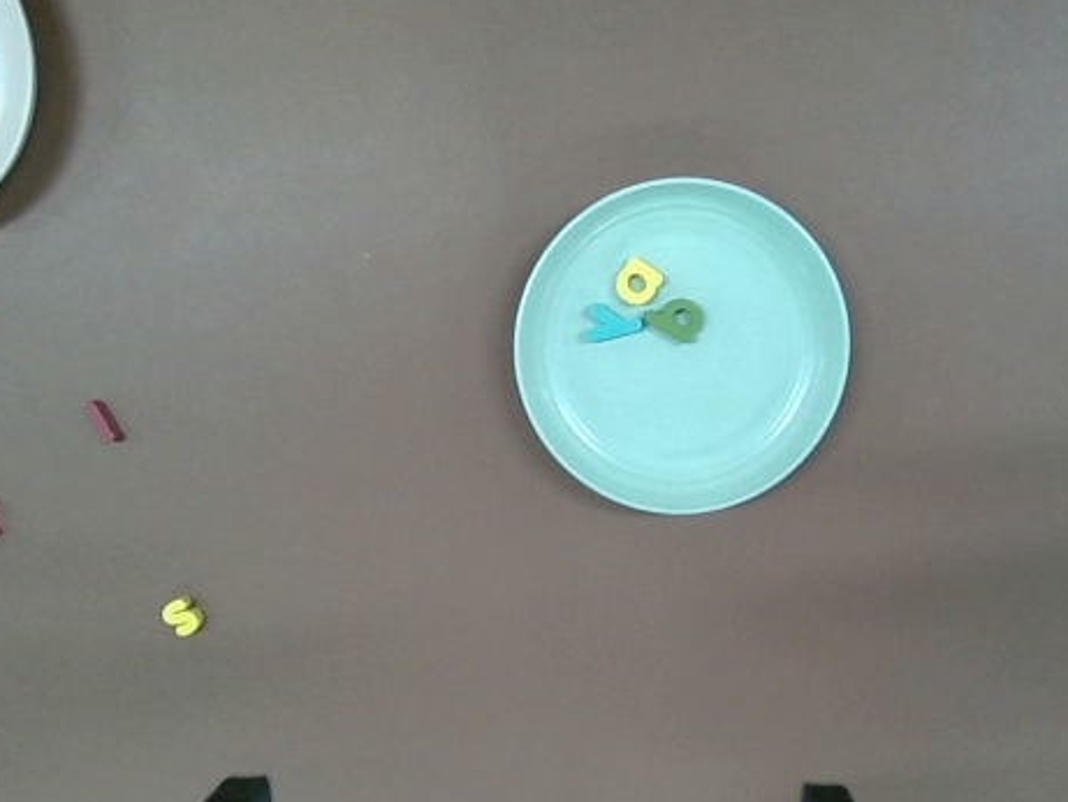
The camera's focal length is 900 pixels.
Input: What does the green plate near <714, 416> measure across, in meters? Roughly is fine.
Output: Approximately 0.20 meters
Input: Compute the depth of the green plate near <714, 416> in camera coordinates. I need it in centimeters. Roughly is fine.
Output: Approximately 56 centimeters
